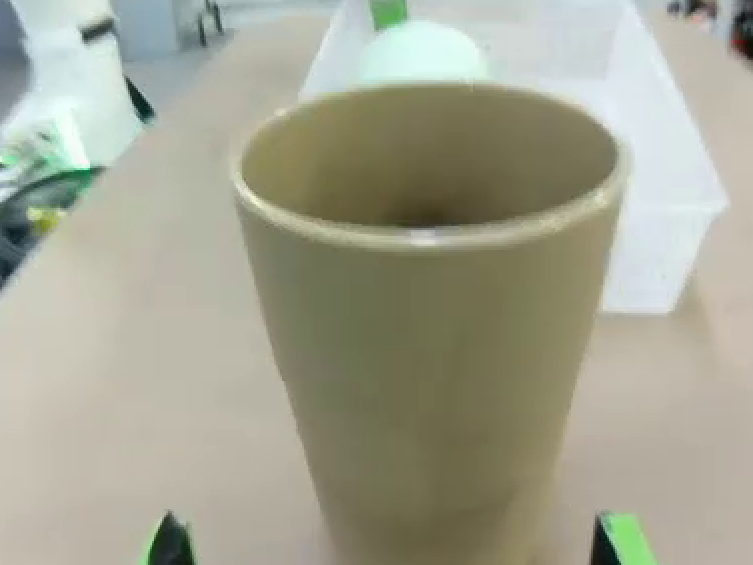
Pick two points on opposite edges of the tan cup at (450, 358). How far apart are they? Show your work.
Physical size ≈ 7.2 cm
Endpoints: (264, 317), (573, 386)
Size in the image = sqrt((573 - 264)^2 + (386 - 317)^2) = 317 px
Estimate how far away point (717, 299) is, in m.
0.36
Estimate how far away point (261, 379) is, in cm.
32.9
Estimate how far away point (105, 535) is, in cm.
25.7
